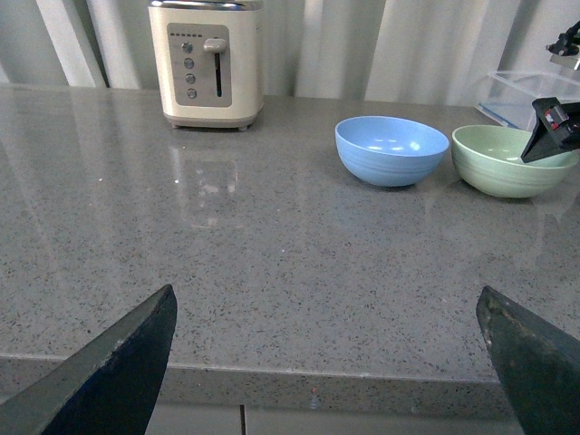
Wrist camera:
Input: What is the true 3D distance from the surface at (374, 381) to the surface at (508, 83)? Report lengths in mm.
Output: 669 millimetres
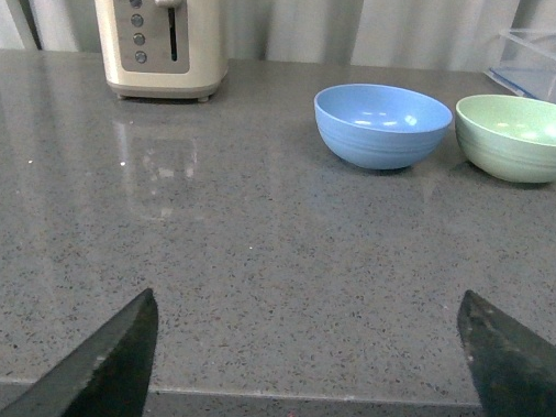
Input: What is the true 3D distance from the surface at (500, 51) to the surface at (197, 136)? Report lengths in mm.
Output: 574 millimetres
